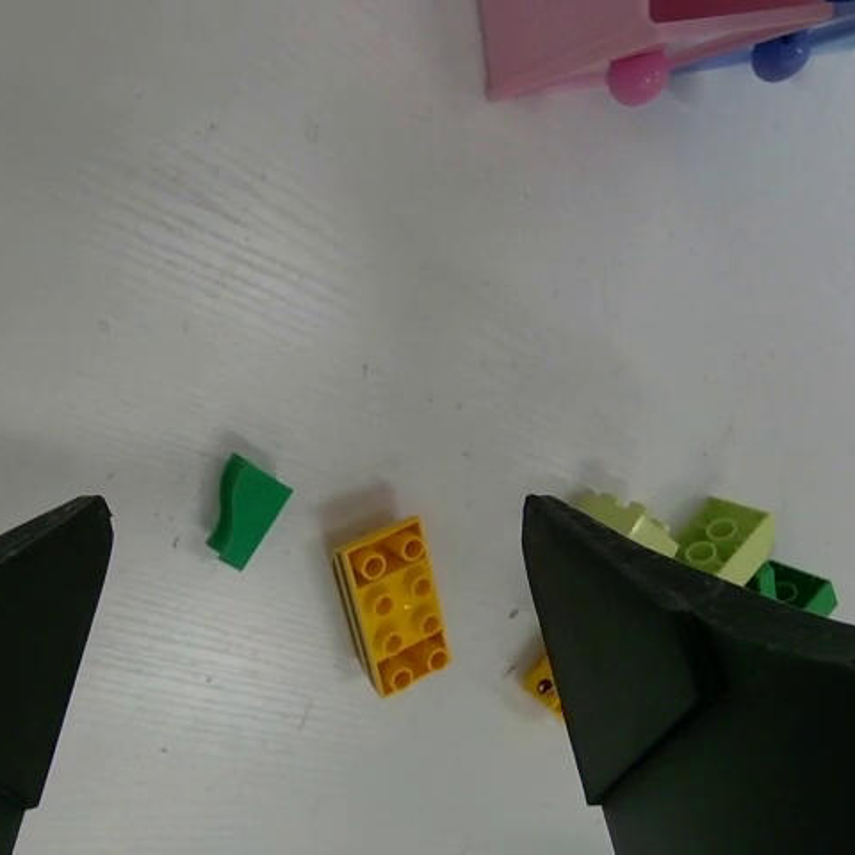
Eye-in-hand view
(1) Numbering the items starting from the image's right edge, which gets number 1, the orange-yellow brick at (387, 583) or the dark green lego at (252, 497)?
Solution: the orange-yellow brick
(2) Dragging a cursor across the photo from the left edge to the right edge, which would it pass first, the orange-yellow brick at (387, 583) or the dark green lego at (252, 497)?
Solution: the dark green lego
